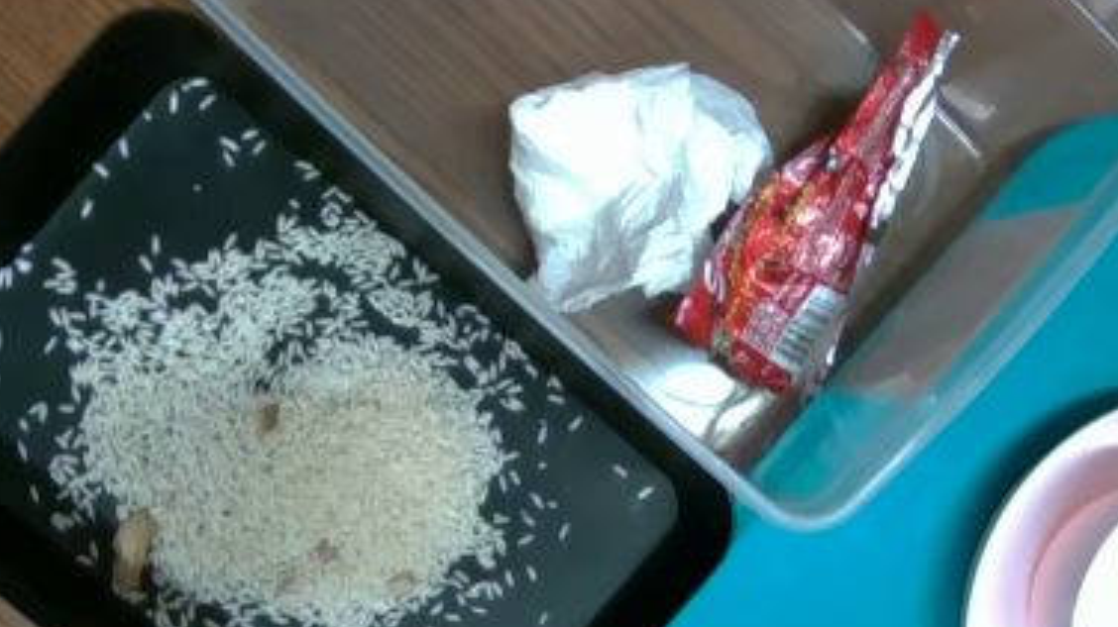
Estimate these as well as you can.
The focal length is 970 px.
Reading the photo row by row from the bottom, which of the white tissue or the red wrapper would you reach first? the red wrapper
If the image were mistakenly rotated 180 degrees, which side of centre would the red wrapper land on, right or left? left
